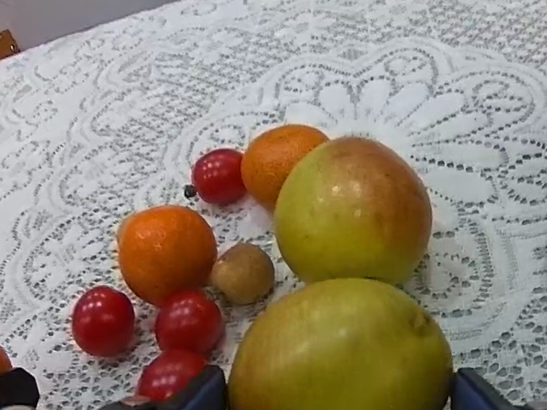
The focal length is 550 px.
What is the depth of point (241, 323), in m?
0.239
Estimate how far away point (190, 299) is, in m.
0.223
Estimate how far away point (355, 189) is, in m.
0.201
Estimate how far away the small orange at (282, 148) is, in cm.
27.2
